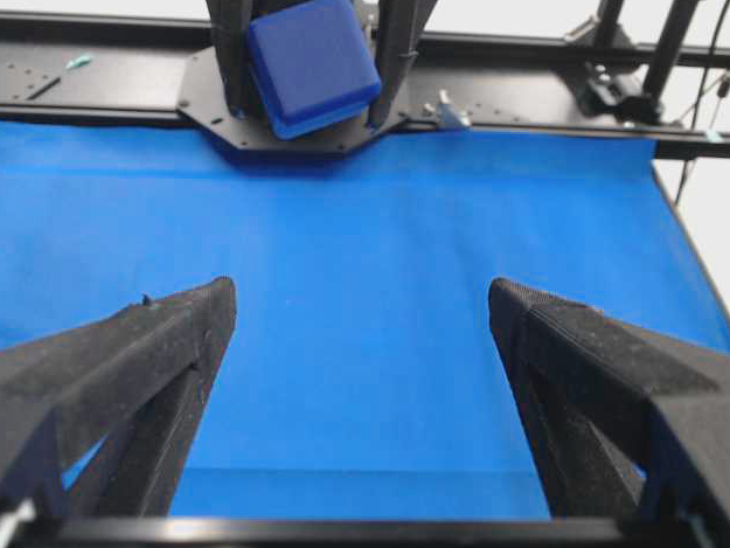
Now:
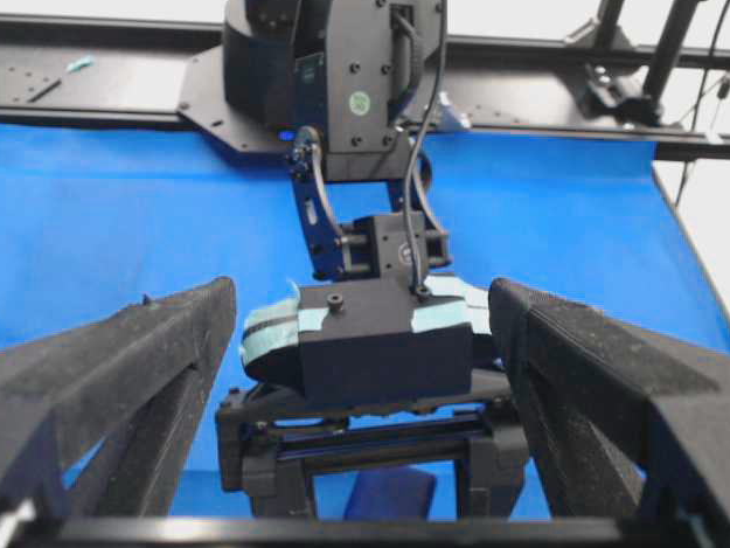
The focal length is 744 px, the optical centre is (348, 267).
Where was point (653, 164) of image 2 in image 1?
[653, 162]
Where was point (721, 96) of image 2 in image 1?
[721, 95]
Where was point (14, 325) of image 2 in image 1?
[13, 323]
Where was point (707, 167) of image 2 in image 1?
[706, 166]
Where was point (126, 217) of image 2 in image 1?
[125, 215]
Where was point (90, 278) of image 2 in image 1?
[89, 276]
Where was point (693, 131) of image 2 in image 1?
[693, 129]
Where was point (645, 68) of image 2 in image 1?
[645, 66]
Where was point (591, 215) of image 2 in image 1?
[590, 214]
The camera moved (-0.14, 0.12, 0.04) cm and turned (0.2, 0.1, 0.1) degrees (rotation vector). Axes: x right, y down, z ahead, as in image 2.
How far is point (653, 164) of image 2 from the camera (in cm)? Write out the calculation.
Match in image 1: (653, 162)
Lens distortion: small
Without the rotation = (653, 162) rotated by (-0.2, -0.1, -0.1) degrees = (651, 164)
Disparity in x = 651 - 653 = -2 px, too small to triangulate
Estimated depth ~ 64.8 cm
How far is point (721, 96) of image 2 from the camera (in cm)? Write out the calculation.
Match in image 1: (721, 95)
Lens distortion: small
Without the rotation = (721, 95) rotated by (-0.2, -0.1, -0.1) degrees = (719, 97)
Disparity in x = 719 - 721 = -2 px, too small to triangulate
Estimated depth ~ 74.2 cm
